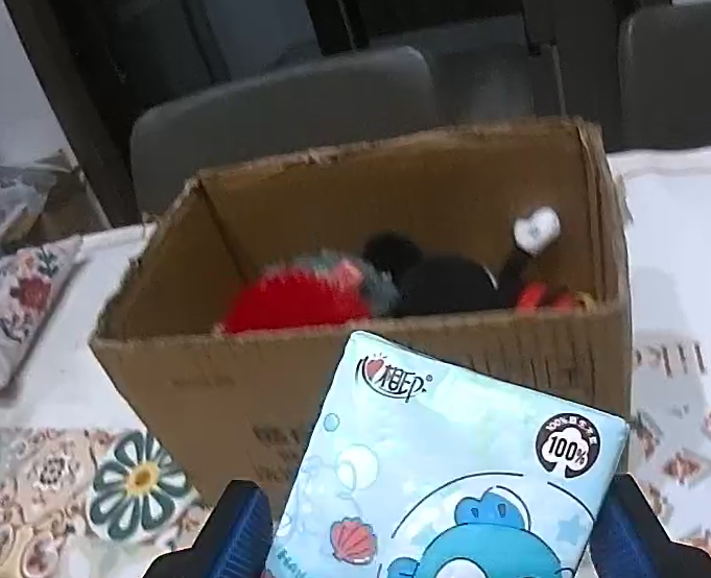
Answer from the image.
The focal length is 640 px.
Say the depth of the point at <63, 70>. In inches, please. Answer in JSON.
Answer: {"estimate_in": 61.3}
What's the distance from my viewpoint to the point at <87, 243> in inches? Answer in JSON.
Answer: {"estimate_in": 28.9}
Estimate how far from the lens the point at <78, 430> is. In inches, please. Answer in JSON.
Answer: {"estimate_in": 18.5}
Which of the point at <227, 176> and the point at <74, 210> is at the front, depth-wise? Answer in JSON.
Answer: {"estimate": "point at <227, 176>"}
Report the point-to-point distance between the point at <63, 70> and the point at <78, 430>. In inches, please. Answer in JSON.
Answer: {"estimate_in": 56.0}
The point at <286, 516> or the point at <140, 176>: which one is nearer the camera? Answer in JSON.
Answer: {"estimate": "point at <286, 516>"}
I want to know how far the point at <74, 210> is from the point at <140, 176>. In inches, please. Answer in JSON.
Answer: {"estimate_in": 45.3}
